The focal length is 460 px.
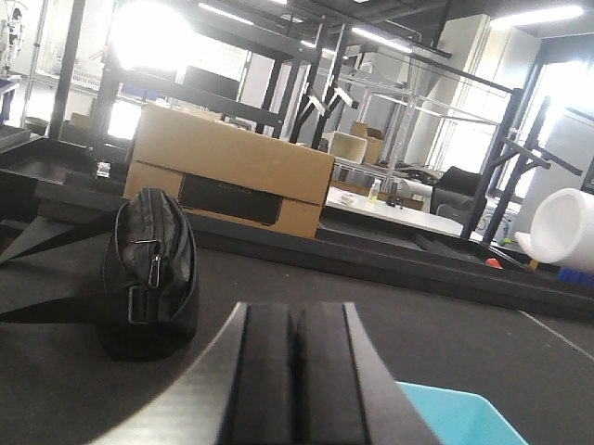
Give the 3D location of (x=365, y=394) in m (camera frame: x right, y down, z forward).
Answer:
(0.014, 0.034, 0.081)

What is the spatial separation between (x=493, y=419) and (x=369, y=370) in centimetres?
56.7

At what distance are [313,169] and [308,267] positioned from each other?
0.256m

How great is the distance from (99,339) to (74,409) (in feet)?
0.439

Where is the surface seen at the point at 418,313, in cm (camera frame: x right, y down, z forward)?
(32.3, 26.8, 109.7)

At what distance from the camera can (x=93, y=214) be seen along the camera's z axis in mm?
1006

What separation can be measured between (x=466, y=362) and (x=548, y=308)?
69.5 centimetres

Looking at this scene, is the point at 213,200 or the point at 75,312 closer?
the point at 75,312

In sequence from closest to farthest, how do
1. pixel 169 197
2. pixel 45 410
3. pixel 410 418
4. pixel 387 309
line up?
1. pixel 410 418
2. pixel 45 410
3. pixel 169 197
4. pixel 387 309

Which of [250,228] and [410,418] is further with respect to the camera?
[250,228]

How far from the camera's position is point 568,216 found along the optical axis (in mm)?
1821

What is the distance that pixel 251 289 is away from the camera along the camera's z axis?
936mm

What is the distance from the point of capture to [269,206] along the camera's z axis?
1.165m

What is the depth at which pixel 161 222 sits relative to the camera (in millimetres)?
687

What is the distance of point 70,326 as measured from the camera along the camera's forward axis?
628 mm

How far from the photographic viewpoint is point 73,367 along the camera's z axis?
0.550m

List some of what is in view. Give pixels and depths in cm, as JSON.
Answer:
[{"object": "cardboard box", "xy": [227, 171], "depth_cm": 111.4}, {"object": "black bag", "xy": [149, 273], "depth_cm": 58.3}, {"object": "blue bin", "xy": [455, 418], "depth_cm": 56.5}]

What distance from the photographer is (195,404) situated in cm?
7.8
